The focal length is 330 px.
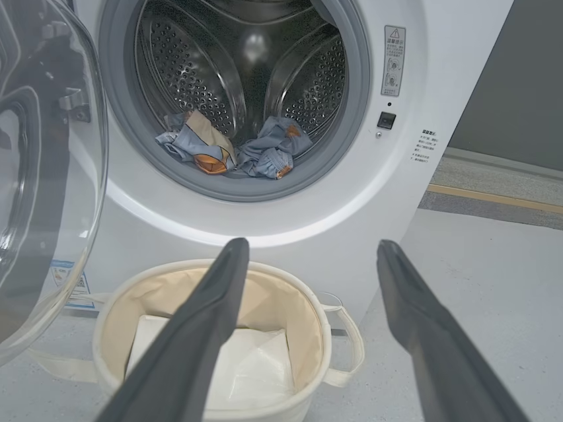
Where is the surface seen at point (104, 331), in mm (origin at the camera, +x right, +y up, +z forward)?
(-222, -153, 429)

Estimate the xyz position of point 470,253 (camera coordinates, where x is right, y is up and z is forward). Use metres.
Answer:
(0.675, -0.153, 1.070)

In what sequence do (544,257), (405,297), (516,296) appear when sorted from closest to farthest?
(405,297)
(516,296)
(544,257)

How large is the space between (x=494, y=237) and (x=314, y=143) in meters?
1.05

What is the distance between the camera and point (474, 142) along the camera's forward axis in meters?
1.47

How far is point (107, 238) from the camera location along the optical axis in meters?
0.53

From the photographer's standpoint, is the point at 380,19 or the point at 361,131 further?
the point at 361,131

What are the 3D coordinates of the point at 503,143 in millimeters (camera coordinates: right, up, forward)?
(1111, 339, 1471)

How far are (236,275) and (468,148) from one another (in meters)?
1.72

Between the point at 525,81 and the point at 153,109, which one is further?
the point at 525,81

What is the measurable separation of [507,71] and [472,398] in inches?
66.04

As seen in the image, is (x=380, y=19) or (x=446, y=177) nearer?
(x=380, y=19)

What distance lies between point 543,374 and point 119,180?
1.00 meters

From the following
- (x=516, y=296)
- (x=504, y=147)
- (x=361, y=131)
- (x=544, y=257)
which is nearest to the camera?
(x=361, y=131)

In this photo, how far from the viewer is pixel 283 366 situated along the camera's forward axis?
533 mm

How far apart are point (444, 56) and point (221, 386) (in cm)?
56.5

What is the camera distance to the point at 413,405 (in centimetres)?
57.6

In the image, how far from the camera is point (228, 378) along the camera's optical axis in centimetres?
51.8

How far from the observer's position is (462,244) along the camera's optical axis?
1115mm

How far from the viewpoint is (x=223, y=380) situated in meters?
0.51

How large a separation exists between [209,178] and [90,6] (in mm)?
251

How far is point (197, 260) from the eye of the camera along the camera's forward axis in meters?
0.55

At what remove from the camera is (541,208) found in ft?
4.22
